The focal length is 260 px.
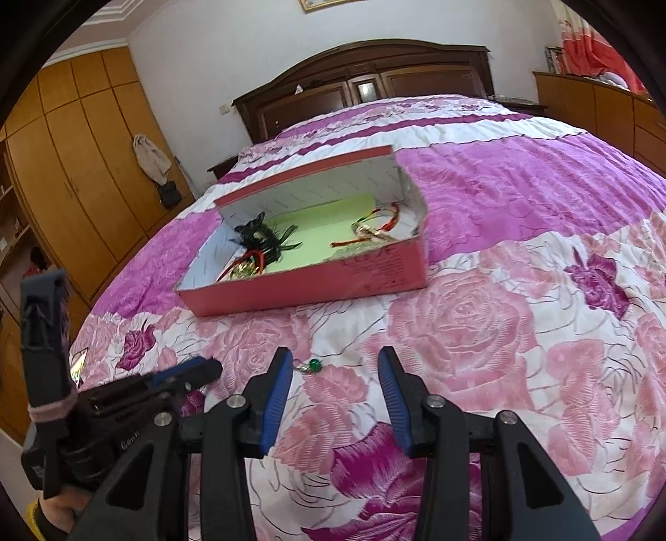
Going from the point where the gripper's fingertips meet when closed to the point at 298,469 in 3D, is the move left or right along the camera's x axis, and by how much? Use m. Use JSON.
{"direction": "left", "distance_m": 0.023}

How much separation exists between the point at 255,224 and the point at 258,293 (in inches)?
5.00

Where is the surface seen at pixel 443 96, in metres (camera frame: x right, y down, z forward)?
(0.686, -1.206, 1.149)

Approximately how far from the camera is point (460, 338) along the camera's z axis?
15.8 centimetres

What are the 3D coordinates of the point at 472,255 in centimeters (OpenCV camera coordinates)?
(12.7, -3.1, 20.8)

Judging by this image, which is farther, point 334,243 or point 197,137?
point 197,137

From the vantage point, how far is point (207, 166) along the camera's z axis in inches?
78.93

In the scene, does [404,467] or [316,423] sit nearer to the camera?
[404,467]

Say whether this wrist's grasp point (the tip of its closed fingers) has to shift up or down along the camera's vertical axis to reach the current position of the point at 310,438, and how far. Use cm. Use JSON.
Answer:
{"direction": "down", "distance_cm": 5.9}

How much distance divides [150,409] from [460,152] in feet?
1.859

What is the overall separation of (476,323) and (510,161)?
35.8 cm

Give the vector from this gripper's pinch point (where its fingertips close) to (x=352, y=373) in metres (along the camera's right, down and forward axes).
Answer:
(0.012, 0.022, 0.042)

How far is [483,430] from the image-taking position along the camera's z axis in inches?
2.54

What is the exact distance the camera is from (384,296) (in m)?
0.213

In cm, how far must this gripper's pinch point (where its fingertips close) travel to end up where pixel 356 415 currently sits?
4.8

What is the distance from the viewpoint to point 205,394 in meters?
0.195

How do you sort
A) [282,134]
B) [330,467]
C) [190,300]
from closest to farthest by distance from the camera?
[330,467] < [190,300] < [282,134]

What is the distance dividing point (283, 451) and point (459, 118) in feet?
3.526

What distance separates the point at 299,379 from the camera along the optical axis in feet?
0.600

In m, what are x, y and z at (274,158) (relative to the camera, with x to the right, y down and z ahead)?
(-0.259, -0.569, 0.984)

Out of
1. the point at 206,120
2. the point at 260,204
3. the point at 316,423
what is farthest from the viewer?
the point at 206,120

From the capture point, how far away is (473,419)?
70 millimetres

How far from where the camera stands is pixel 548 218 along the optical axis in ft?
0.665

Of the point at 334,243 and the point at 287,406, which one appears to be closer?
the point at 287,406

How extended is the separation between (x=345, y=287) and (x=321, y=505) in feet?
0.542

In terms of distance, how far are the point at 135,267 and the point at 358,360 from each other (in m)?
0.621

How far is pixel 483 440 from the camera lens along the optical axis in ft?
0.201
